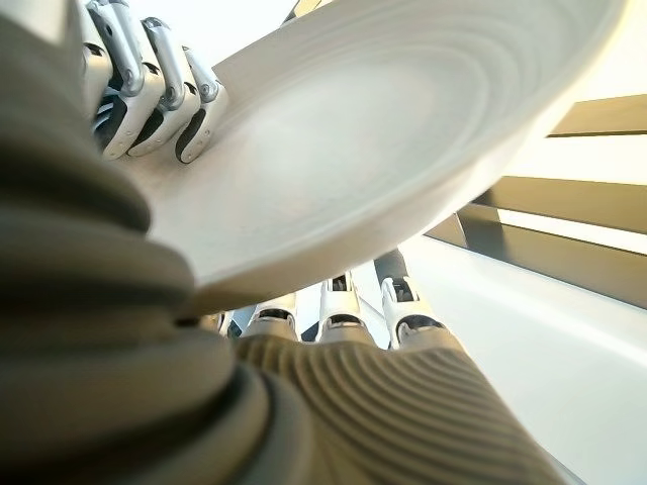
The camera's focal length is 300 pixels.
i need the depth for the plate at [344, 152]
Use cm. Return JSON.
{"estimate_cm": 11.6}
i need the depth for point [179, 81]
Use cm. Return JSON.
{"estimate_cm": 15.1}
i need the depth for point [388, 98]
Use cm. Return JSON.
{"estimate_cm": 12.1}
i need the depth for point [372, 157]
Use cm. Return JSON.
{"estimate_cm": 10.8}
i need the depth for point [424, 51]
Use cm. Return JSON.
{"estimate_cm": 12.1}
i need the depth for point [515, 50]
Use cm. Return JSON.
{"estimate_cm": 9.7}
